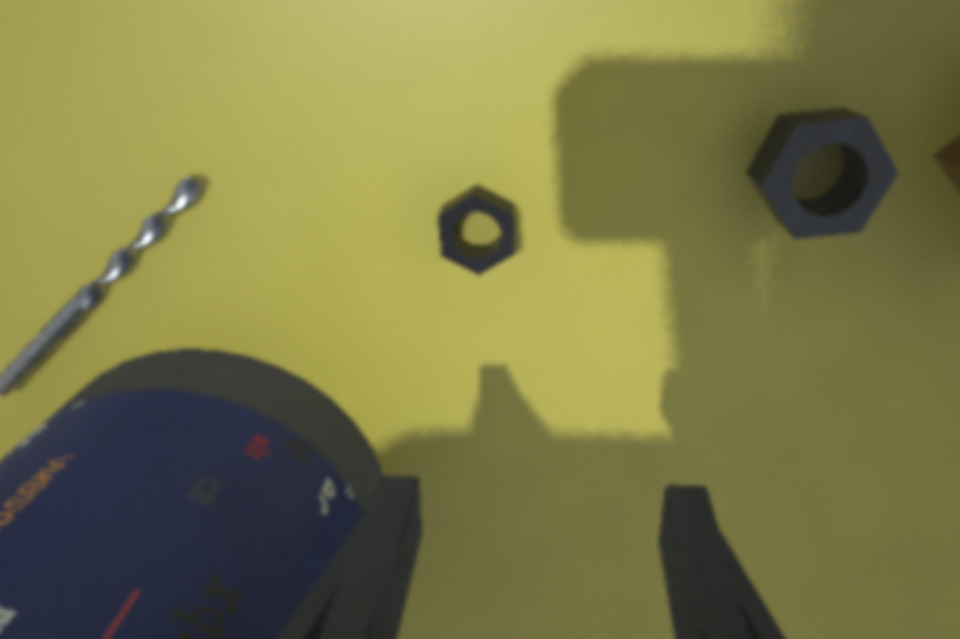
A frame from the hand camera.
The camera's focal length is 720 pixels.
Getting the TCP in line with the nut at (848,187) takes 5.1 cm right and 2.7 cm up.
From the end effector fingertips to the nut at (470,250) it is 5.2 cm.
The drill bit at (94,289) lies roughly 9.5 cm from the fingertips.
